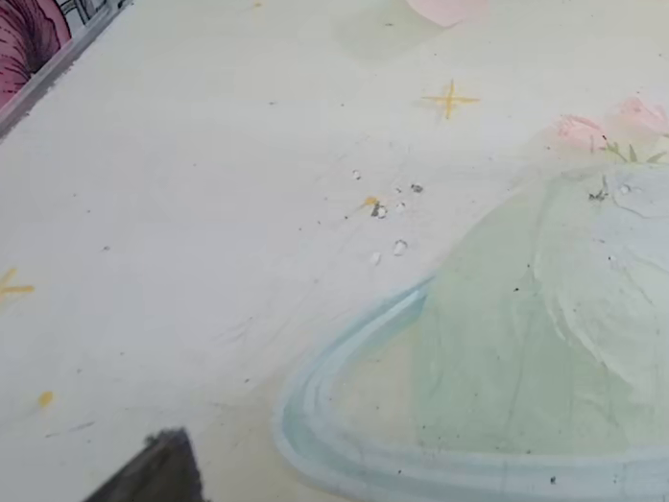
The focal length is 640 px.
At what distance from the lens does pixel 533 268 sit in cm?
26.0

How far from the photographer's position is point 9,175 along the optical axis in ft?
1.132

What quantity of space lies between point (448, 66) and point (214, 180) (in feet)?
0.431

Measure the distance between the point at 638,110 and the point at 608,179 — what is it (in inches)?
2.25

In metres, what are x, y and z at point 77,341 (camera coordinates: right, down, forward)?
(-0.086, 0.026, 0.280)

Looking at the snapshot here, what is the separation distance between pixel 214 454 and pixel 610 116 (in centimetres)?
22.4

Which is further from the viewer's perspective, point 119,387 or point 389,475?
point 119,387

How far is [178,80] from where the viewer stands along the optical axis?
37.1cm

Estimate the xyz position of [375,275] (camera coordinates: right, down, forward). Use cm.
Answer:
(1.8, 0.8, 27.4)

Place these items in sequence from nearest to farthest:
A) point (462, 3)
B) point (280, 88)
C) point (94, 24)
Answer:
point (280, 88) < point (462, 3) < point (94, 24)

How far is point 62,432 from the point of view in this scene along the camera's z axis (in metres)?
0.258

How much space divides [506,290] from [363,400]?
0.065 metres

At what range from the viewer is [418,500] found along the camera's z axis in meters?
0.217

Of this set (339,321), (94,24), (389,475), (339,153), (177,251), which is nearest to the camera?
(389,475)

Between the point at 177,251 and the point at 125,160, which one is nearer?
the point at 177,251

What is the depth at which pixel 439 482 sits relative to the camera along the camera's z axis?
8.59 inches

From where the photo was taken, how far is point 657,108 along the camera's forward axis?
0.309 m

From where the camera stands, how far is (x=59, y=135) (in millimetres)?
358

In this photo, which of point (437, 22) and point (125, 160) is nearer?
point (125, 160)

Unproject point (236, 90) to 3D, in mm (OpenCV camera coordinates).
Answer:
(-49, -80, 359)

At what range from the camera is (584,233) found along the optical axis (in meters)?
0.267

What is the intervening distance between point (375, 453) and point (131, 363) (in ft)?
0.311

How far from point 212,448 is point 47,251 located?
0.118 meters
